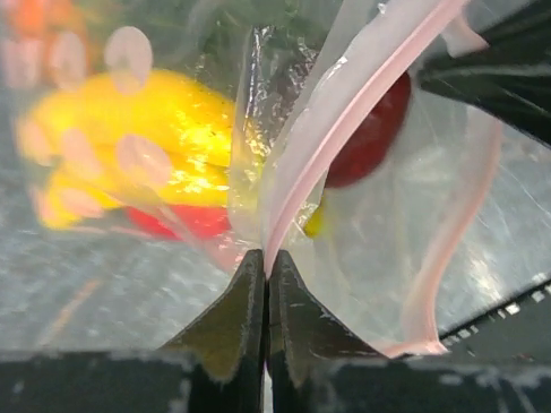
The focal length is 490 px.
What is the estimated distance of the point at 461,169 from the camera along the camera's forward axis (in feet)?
1.16

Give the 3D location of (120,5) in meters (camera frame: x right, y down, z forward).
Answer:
(-0.105, -0.137, 0.328)

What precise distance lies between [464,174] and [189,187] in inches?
8.04

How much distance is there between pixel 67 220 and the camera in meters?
0.36

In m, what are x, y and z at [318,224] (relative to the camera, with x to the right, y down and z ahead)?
(0.032, 0.013, 0.361)

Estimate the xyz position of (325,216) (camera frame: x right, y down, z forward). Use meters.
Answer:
(0.037, 0.007, 0.361)

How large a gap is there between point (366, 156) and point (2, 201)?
26.7 cm

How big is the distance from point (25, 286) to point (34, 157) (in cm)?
9.9

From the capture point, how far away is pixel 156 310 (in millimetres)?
373

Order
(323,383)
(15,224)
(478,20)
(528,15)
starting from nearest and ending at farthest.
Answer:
(323,383), (528,15), (478,20), (15,224)

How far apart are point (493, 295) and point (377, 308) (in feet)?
0.29

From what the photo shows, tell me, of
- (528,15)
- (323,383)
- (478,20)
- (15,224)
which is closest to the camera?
(323,383)

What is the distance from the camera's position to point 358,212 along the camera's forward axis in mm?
360

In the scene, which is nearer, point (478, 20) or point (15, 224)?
point (478, 20)

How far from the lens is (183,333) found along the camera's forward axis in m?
0.09

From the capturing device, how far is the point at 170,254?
0.37 meters

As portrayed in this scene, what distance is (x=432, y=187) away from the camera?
0.36m

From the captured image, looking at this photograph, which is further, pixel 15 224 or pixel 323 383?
pixel 15 224

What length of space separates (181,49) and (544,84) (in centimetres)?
23.3

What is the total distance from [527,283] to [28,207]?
378 mm

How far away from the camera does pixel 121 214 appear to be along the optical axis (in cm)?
36.0

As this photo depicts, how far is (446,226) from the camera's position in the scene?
36.1 centimetres
